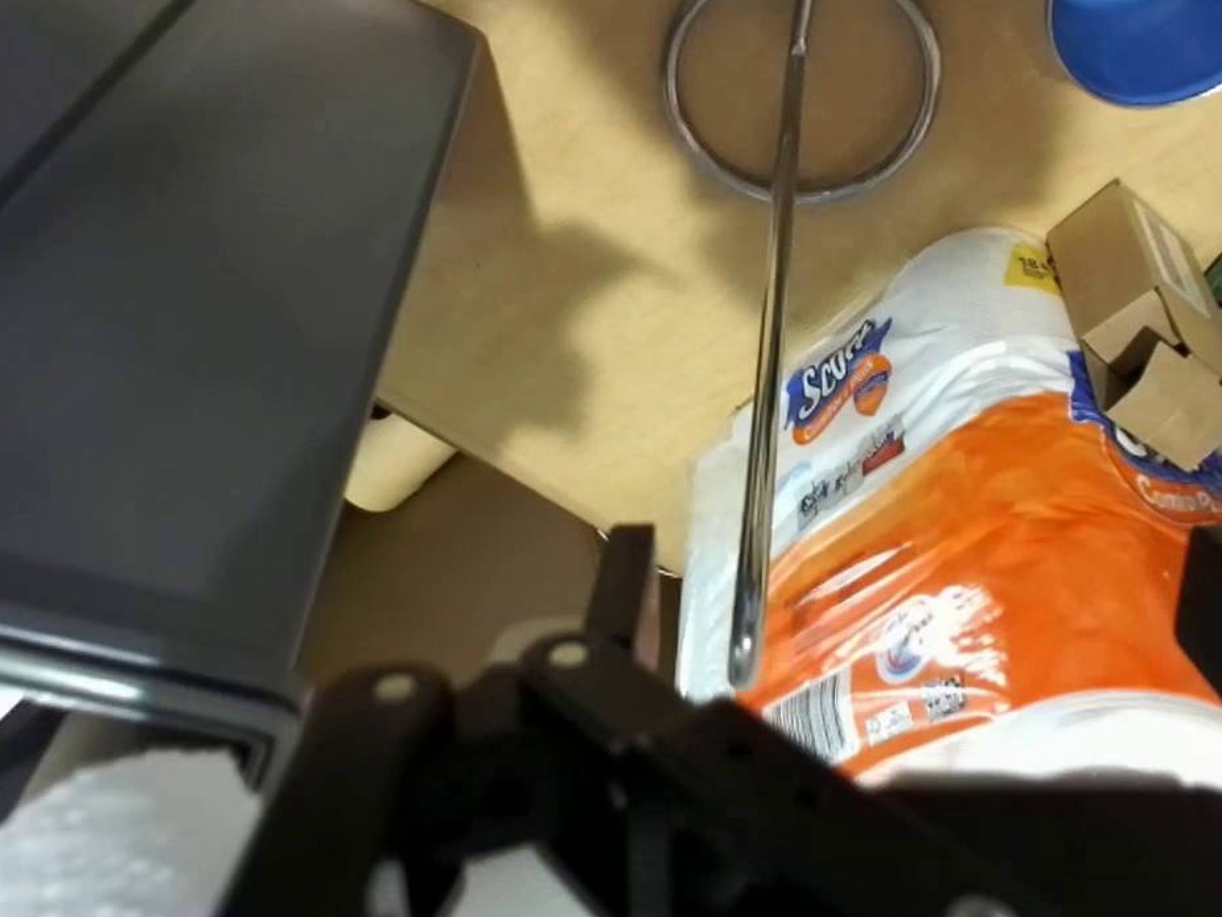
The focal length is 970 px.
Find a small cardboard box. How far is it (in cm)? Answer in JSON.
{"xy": [1152, 333], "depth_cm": 47.0}
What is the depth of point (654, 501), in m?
0.721
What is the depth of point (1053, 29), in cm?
37.8
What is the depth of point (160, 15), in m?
0.354
